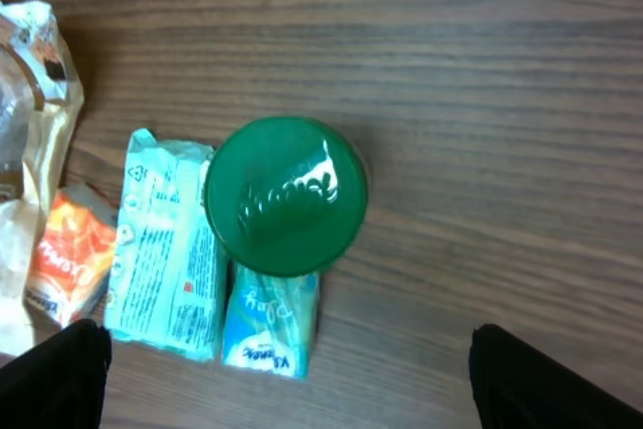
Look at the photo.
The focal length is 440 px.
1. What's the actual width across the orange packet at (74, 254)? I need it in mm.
45 millimeters, roughly.
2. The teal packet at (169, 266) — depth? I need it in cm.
The camera is 24.9 centimeters from the teal packet at (169, 266).
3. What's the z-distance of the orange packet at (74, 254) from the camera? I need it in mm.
I'd say 254 millimeters.
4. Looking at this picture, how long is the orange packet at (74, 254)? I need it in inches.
Around 3.2 inches long.
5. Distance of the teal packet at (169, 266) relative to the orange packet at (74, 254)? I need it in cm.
They're about 5.9 centimeters apart.
